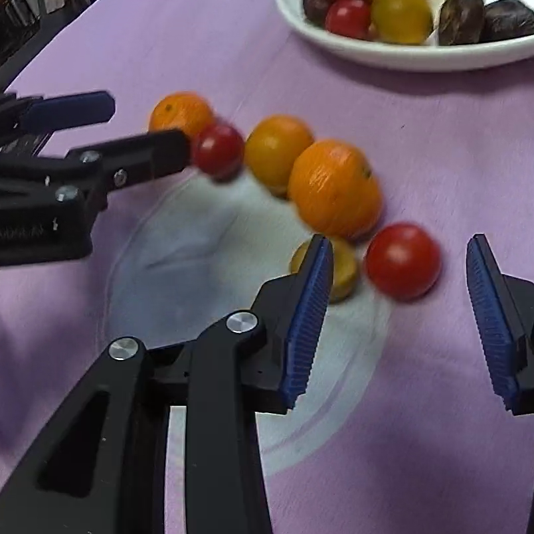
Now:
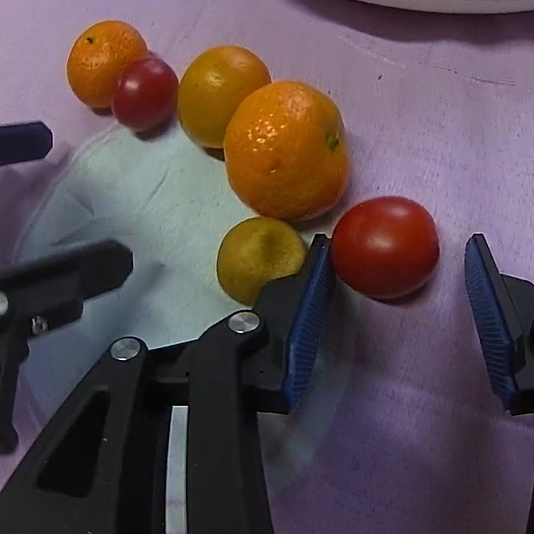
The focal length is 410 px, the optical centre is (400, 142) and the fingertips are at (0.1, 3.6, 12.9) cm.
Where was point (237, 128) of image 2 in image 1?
[299, 175]
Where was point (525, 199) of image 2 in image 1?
[514, 214]
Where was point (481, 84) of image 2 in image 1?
[481, 126]
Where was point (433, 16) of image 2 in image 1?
[441, 75]
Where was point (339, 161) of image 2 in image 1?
[371, 194]
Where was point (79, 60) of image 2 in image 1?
[160, 124]
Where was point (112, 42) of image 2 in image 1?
[187, 110]
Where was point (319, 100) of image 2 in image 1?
[354, 151]
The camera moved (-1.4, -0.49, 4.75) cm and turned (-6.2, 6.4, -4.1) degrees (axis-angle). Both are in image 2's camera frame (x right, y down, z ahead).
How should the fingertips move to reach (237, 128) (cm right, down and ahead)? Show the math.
Same point in image 1: (299, 175)
Lens distortion: too large to triangulate
Depth by eye ≈ 11.3 cm
Right of the camera ≈ -4.8 cm
Down from the camera ≈ -0.4 cm
From the fingertips = (right, down, depth) − fingertips = (-4.8, -0.4, 11.3) − (0.1, 3.6, 12.9) = (-4.9, -4.0, -1.6) cm
Between the fingers? no
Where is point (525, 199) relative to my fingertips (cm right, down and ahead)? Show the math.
Same point in image 1: (514, 214)
Lens distortion: small
With the camera's turn undone = (514, 214) rotated by (6.2, -6.4, 4.1) degrees = (461, 174)
Disparity in x = 461 − 525 = -64 px
Pixels from centre = 461 − 400 = 61 px
Depth = (focal length × move right − pixels from centre × move ahead) ÷ disparity = (410 × (-1.4) − 61 × 4.75) ÷ (-64) = (-574 − 289.75) ÷ (-64) = -863.75 ÷ (-64) = 13.5 cm
Right of the camera ≈ 4.3 cm
Down from the camera ≈ 2.0 cm
From the fingertips = (right, down, depth) − fingertips = (4.3, 2.0, 13.5) − (0.1, 3.6, 12.9) = (4.2, -1.6, 0.6) cm
Between the fingers? maybe
